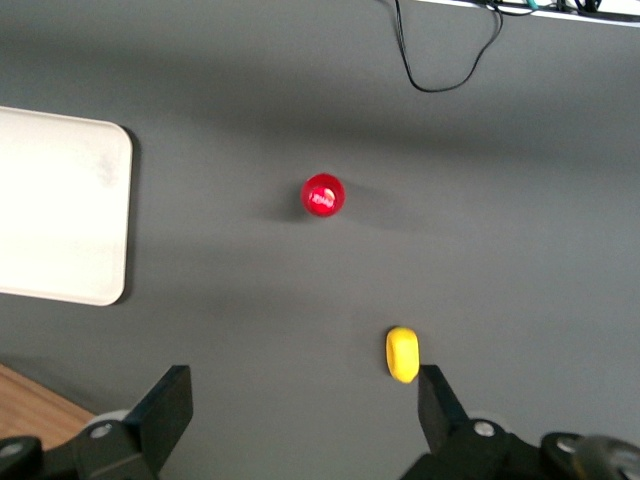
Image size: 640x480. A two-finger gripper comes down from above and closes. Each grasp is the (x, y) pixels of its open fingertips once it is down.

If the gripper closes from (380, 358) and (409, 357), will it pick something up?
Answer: Yes

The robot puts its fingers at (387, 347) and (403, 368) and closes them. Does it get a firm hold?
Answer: No

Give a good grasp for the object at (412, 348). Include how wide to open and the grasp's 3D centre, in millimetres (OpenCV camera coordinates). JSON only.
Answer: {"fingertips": [[380, 351], [419, 351]], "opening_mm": 60, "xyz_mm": [113, 166, 577]}

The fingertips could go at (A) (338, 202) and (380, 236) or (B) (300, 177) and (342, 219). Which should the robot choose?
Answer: B

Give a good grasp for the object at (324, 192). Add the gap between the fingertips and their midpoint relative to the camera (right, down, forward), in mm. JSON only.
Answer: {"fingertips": [[299, 190], [344, 195]], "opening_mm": 47, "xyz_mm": [-3, -49, 399]}

